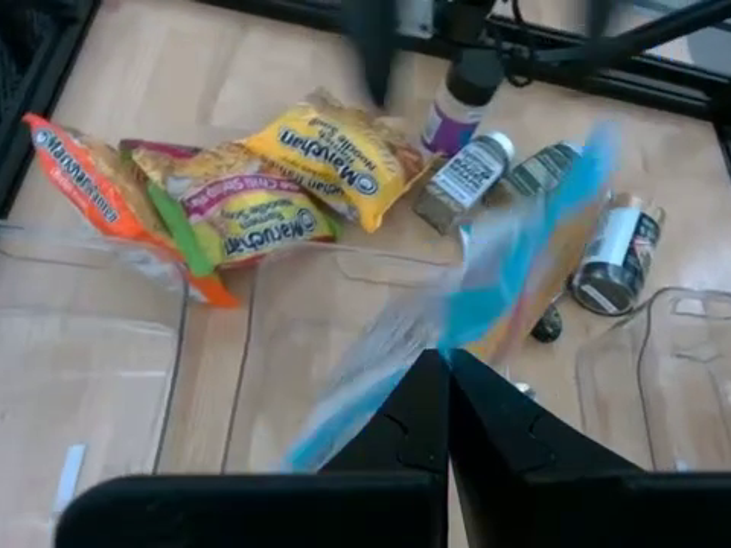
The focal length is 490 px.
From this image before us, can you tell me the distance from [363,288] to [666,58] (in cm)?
52.2

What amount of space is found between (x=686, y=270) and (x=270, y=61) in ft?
1.576

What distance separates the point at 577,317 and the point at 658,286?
0.360 ft

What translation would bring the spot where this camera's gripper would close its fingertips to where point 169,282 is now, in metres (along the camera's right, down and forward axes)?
(-0.148, -0.014, 0.231)

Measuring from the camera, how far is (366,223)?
1.285ft

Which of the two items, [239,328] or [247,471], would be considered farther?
[239,328]

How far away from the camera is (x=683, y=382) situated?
0.436 meters

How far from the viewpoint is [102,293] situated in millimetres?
375

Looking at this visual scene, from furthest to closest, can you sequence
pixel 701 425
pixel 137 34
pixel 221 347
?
pixel 137 34, pixel 701 425, pixel 221 347

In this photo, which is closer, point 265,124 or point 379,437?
point 379,437

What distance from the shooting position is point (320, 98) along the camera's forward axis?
1.456 feet

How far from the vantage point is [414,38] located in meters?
0.536

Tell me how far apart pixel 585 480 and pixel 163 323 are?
1.225ft

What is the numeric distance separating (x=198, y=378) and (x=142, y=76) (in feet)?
0.945

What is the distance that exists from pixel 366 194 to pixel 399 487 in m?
0.365

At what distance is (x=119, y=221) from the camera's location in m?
0.289

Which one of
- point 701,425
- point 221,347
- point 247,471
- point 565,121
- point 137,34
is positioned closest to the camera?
point 247,471

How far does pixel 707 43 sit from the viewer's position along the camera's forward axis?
64.9 cm

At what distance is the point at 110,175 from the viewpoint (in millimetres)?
312

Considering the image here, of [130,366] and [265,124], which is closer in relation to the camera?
[130,366]

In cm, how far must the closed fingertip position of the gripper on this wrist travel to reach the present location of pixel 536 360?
34.1

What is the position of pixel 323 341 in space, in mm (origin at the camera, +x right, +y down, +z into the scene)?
(-32, 54, 391)

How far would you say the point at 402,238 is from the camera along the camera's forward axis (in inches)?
17.60

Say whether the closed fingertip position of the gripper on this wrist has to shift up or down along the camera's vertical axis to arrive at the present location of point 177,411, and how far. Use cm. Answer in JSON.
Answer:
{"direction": "down", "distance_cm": 7.6}

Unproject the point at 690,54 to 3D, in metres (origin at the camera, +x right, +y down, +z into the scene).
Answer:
(0.434, -0.294, 0.631)

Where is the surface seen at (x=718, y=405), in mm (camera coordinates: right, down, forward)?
(327, 122, 433)

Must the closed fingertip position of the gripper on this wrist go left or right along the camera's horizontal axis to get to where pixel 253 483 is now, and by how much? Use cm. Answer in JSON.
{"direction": "left", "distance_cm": 2.4}
